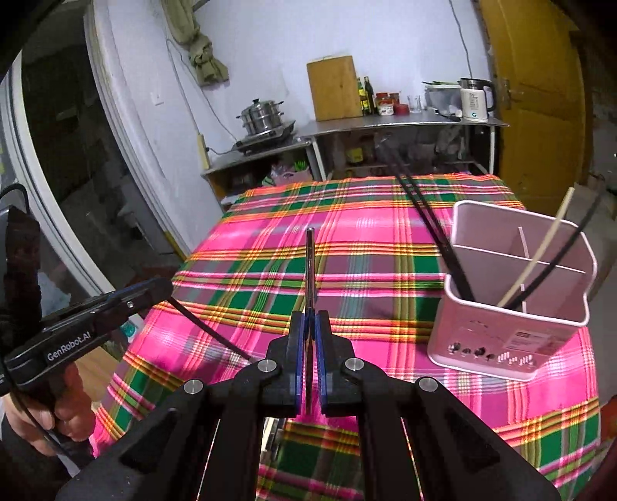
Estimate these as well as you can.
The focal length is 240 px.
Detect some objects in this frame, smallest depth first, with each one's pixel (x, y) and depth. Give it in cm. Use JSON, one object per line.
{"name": "plaid tablecloth", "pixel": [380, 276], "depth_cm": 32.2}
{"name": "white electric kettle", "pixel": [475, 108], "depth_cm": 77.0}
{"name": "clear plastic container", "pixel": [439, 97], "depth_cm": 98.7}
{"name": "glass bottle", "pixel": [369, 91], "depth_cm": 118.2}
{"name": "wooden cutting board", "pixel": [333, 82], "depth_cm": 119.4}
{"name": "stainless steel pot", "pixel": [260, 116], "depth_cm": 120.1}

